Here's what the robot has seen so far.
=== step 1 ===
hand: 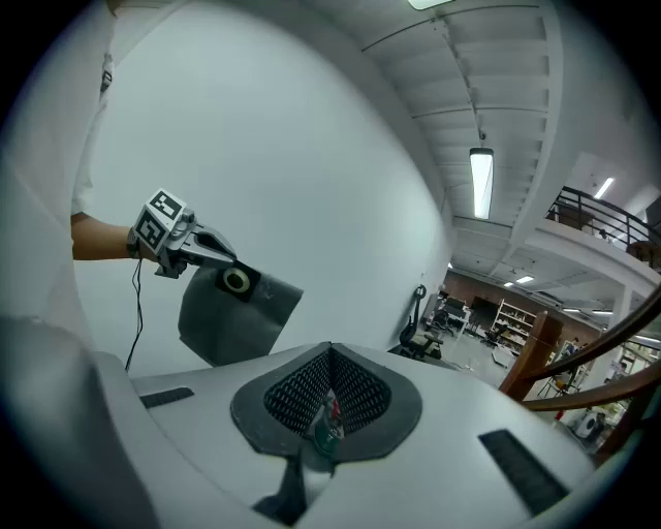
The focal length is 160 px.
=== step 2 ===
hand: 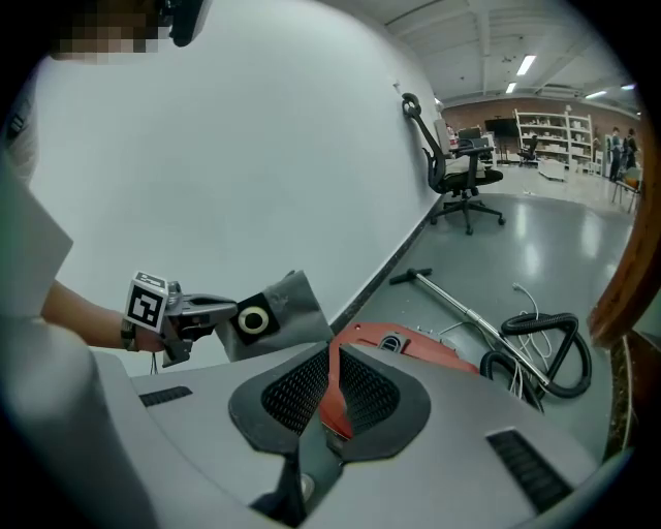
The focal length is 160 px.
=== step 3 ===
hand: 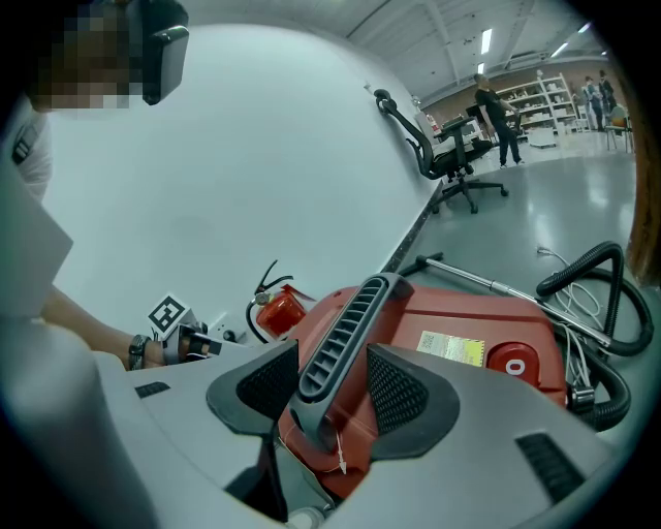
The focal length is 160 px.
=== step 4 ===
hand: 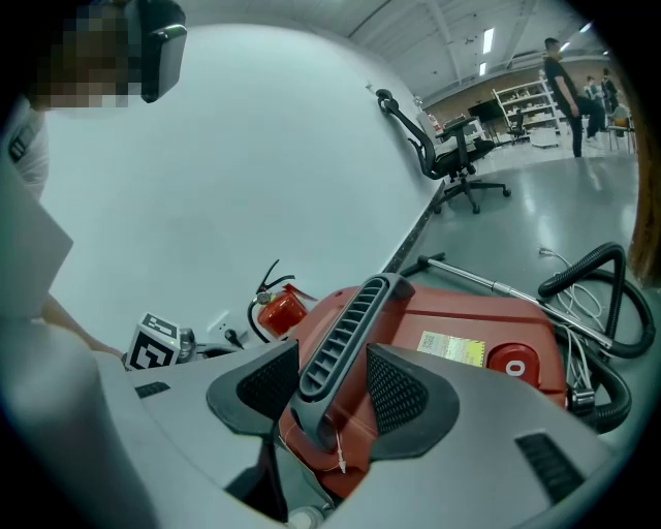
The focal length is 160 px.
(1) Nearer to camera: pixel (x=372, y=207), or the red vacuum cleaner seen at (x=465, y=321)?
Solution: The red vacuum cleaner seen at (x=465, y=321).
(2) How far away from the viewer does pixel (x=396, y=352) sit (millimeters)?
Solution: Approximately 85 millimetres.
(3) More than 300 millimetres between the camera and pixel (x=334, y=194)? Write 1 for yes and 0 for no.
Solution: 1
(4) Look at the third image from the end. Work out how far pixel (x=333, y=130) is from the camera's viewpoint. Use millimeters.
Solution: Approximately 569 millimetres.
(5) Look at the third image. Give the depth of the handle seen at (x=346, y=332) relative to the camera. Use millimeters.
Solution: Approximately 107 millimetres.
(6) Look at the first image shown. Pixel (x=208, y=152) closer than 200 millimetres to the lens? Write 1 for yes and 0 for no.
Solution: 0
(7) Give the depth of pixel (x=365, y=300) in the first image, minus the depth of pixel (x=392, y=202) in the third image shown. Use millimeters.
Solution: 327 millimetres.
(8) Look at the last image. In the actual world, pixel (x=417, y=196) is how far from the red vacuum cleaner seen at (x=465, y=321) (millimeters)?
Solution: Approximately 1341 millimetres.
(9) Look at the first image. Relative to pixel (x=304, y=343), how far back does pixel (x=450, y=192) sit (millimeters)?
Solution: Approximately 842 millimetres.
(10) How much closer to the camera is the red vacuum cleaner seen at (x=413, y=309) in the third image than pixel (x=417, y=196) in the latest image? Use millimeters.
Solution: 1016 millimetres.
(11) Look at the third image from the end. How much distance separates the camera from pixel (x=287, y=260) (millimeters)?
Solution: Approximately 550 millimetres.
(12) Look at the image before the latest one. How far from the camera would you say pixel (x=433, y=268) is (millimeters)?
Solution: Approximately 717 millimetres.
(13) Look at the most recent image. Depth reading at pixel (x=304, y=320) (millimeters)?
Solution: Approximately 192 millimetres.
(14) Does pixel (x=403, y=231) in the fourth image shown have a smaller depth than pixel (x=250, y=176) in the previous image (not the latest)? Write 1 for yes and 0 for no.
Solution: 0
